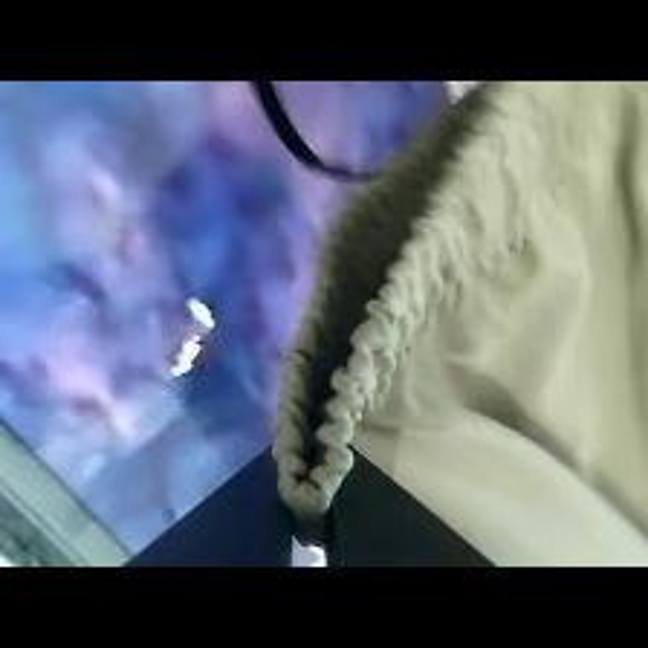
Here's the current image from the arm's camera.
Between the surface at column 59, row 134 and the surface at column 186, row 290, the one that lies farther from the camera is the surface at column 186, row 290.
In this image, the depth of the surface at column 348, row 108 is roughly 193 mm.
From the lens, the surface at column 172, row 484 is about 201 mm away.
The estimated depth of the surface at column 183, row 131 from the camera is 174 mm.
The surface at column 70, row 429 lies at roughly 183 mm from the camera.
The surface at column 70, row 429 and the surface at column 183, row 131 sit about 83 mm from each other.
